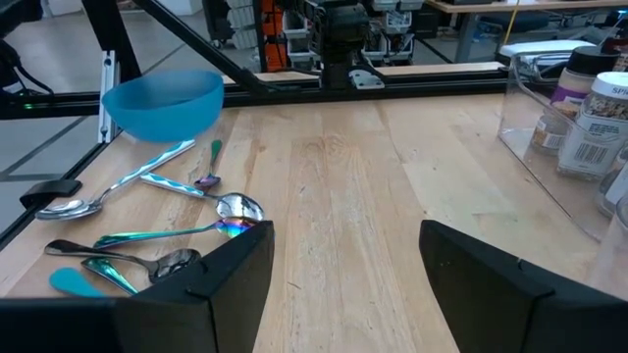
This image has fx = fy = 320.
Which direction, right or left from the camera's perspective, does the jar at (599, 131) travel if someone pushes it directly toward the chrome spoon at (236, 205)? Left
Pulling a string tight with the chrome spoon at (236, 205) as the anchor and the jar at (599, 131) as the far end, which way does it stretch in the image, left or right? Right
